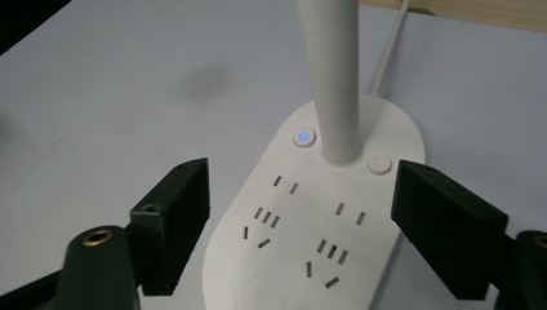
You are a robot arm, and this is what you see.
Q: From where the camera sits, does pixel (45, 21) lie nearer than pixel (330, 222)?
(1) Yes
(2) No
A: (2) No
Q: Could you estimate how much farther pixel (355, 156) is from the camera than pixel (324, 103)?
(1) 0.5 centimeters
(2) 2.0 centimeters
(3) 4.2 centimeters
(4) 1.0 centimeters
A: (3) 4.2 centimeters
Q: what depth is pixel (218, 189) at
(1) 22.7 centimeters
(2) 33.3 centimeters
A: (1) 22.7 centimeters
